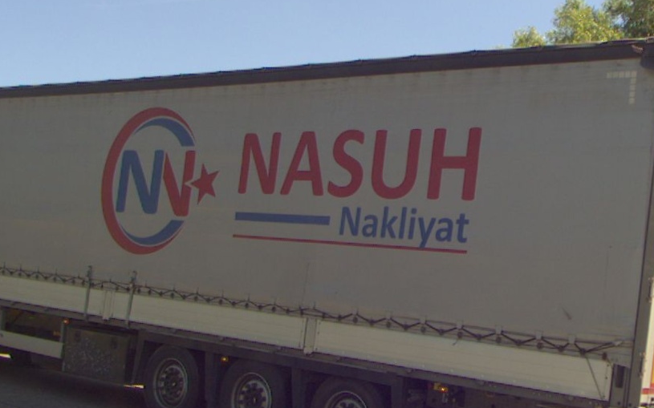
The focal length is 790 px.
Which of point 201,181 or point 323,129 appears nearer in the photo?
point 323,129

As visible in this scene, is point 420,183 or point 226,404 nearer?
point 420,183

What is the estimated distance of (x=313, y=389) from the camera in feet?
26.9

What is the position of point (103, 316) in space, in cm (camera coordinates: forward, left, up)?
(1025, 277, -137)

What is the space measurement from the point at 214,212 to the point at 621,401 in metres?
5.18

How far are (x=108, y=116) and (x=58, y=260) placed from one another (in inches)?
77.8

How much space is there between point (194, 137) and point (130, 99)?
4.32ft

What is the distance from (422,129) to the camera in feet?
25.9

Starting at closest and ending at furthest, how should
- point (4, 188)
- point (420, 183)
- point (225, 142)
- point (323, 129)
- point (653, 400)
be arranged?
point (653, 400) < point (420, 183) < point (323, 129) < point (225, 142) < point (4, 188)

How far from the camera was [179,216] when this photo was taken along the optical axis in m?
9.78

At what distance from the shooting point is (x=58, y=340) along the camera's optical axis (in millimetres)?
11914

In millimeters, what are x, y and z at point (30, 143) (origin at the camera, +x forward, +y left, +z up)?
(11937, 4097, 756)

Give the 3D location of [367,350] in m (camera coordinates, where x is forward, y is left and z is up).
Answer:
(7.80, -0.41, -1.40)

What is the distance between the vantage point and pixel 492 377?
271 inches

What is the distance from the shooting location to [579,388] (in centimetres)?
639

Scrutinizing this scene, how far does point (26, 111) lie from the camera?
12.1 metres

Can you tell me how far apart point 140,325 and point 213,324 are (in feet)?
4.22

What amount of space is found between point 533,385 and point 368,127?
3.09 metres

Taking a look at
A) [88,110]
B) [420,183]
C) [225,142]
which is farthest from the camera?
[88,110]

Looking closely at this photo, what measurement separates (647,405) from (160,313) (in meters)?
5.89

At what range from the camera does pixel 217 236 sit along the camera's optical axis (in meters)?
9.37

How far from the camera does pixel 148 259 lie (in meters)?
9.98

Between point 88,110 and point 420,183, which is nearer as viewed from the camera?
point 420,183
